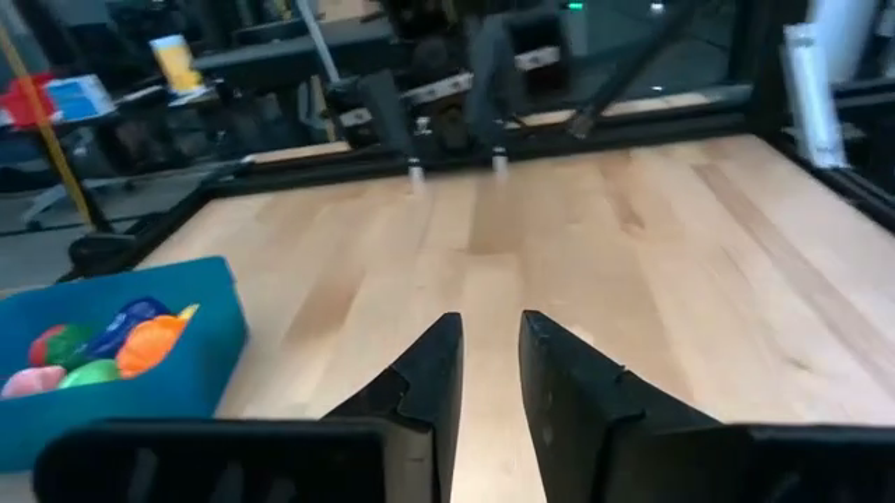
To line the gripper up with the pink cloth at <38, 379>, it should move 272 mm left and 115 mm down.
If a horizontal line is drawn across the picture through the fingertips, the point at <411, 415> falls below it.
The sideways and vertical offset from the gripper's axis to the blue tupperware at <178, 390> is 174 mm left and 112 mm down.
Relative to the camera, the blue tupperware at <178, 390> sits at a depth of 269 mm.
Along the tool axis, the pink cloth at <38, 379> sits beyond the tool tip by 142 mm.
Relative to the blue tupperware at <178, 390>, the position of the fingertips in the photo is higher.
